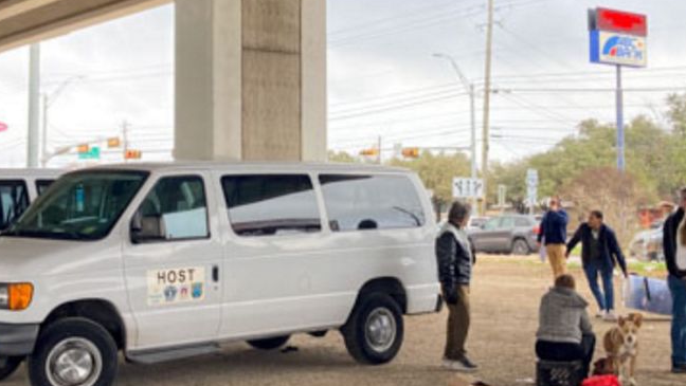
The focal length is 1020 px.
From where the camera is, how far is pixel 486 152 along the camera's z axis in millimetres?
53403

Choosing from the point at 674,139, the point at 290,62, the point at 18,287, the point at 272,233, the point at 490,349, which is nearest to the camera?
the point at 18,287

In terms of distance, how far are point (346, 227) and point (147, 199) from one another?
236 cm

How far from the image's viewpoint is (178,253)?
9289 millimetres

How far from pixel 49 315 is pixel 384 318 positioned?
12.7 feet

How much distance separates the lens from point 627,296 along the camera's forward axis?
52.9ft

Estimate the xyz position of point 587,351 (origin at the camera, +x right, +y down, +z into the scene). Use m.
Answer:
(2.25, 1.46, 9.67)

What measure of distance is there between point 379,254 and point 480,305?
7.25m

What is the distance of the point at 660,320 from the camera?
1516 centimetres

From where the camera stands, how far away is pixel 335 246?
1052 cm

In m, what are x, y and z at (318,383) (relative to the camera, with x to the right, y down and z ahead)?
(-0.25, 1.85, 10.09)

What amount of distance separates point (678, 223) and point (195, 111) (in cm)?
659

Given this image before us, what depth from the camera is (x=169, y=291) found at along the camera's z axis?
923cm

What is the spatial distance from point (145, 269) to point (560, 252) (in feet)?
34.9

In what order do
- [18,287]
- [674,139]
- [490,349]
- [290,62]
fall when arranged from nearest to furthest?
[18,287], [490,349], [290,62], [674,139]

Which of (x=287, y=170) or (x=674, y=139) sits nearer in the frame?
(x=287, y=170)

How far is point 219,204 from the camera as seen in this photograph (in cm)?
967

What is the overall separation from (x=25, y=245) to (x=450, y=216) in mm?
4310

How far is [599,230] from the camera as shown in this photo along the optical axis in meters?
15.7

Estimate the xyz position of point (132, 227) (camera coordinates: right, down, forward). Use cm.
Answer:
(-186, 31, 901)

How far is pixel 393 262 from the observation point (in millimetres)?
11025

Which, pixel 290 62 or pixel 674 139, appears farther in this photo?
pixel 674 139

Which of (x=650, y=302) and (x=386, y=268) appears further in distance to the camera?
(x=650, y=302)
